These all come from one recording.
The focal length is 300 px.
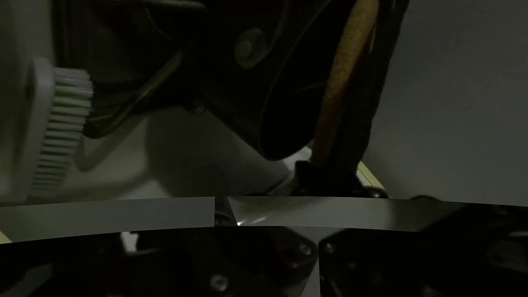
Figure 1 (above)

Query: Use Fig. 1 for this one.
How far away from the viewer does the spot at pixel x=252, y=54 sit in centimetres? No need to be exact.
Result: 18 centimeters
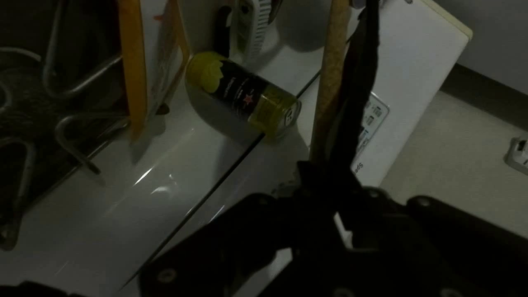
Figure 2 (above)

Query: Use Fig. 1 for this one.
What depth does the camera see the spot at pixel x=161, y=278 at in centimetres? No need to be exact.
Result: 8 centimeters
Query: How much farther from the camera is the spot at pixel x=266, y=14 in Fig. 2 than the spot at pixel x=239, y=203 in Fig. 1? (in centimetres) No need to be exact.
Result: 25 centimeters
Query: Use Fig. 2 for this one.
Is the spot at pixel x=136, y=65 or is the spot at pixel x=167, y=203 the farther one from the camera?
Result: the spot at pixel x=167, y=203
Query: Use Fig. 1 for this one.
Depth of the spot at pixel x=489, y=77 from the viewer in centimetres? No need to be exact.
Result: 31 centimeters
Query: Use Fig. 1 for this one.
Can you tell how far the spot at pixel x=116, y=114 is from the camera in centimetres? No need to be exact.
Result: 24 centimeters
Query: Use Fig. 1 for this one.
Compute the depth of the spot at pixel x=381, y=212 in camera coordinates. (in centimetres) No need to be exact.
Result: 11 centimeters
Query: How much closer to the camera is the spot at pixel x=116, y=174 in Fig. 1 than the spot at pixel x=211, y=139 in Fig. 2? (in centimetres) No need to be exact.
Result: 15 centimeters
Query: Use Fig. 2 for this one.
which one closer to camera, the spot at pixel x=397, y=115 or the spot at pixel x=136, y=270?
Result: the spot at pixel x=136, y=270
